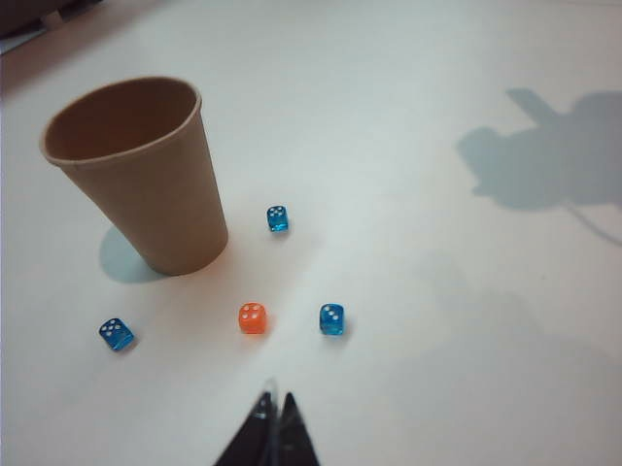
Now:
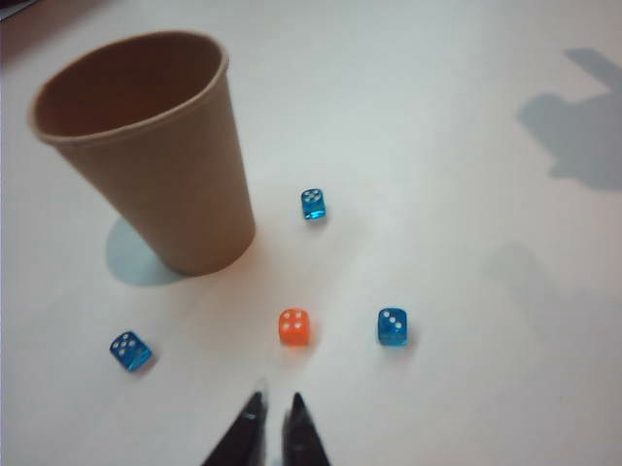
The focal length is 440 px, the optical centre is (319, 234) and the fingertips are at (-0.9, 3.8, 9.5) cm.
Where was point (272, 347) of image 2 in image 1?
[234, 334]
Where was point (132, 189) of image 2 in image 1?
[122, 202]
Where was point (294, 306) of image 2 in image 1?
[253, 301]
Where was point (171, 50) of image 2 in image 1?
[155, 94]
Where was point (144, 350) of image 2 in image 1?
[127, 334]
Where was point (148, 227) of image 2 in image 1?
[134, 233]
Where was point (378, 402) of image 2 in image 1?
[315, 378]
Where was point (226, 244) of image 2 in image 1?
[201, 250]
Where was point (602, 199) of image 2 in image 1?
[518, 218]
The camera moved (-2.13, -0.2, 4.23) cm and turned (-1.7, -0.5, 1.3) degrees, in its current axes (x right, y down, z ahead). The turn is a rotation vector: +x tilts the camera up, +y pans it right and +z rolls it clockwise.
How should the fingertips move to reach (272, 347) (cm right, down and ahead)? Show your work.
Same point in image 1: (234, 334)
Lens distortion: small
Without the rotation = (234, 334) rotated by (1.7, 0.5, -1.3) degrees = (241, 322)
Parallax in x = 241 - 272 = -31 px
Pixels from centre = 241 - 319 = -78 px
Depth = (focal length · move right - pixels from centre · move ahead) / parallax = (440 · (-2.13) - (-78) · 4.23) / (-31) = (-937.2 - (-329.94)) / (-31) = -607.26 / (-31) = 19.6 cm
Right of the camera = (x - centre x) · depth / focal length = (272 - 319) · 19.6 / 440 = -2.1 cm
Down from the camera = (y - centre y) · depth / focal length = (347 - 234) · 19.6 / 440 = 5.0 cm
From the fingertips = (right, down, depth) - fingertips = (-2.1, 5.0, 19.6) - (-0.9, 3.8, 9.5) = (-1.2, 1.2, 10.1) cm
Between the fingers? no
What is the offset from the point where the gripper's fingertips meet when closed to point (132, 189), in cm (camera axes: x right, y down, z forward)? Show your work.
Same point in image 1: (122, 202)
Lens distortion: small
Without the rotation = (122, 202) rotated by (1.7, 0.5, -1.3) degrees = (125, 193)
Parallax in x = 125 - 132 = -7 px, too small to triangulate
Depth by eye ≈ 16.8 cm
Right of the camera = (x - centre x) · depth / focal length = (132 - 319) · 16.8 / 440 = -7.1 cm
Down from the camera = (y - centre y) · depth / focal length = (189 - 234) · 16.8 / 440 = -1.7 cm
From the fingertips = (right, down, depth) - fingertips = (-7.1, -1.7, 16.8) - (-0.9, 3.8, 9.5) = (-6.2, -5.5, 7.3) cm
Between the fingers? no
